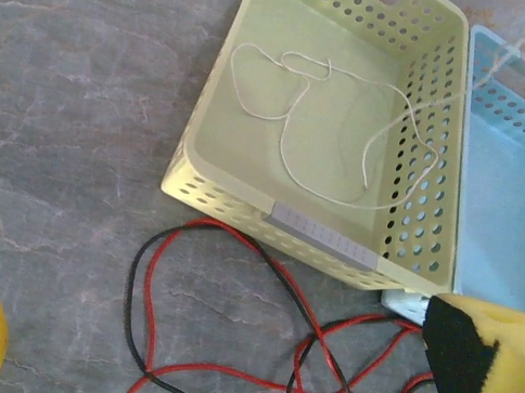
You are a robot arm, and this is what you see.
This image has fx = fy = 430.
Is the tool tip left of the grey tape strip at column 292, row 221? Yes
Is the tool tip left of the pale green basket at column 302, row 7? Yes
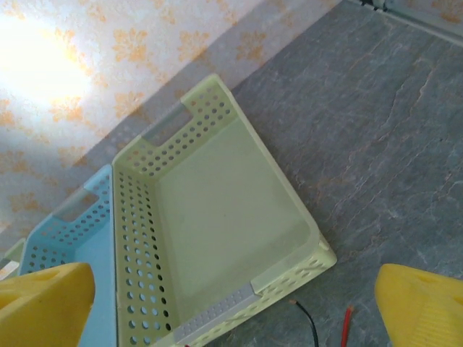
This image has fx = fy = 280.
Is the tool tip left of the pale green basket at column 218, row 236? No
